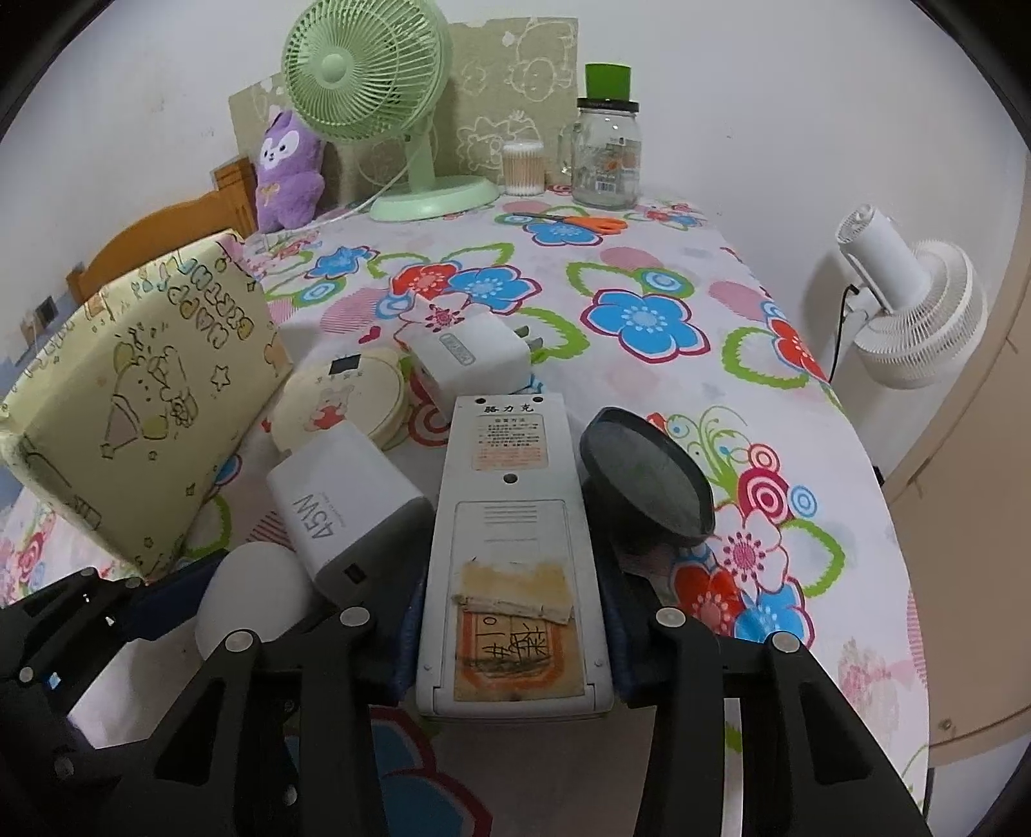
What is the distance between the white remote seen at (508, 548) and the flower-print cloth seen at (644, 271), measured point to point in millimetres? 265
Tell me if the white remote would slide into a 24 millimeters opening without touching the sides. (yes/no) no
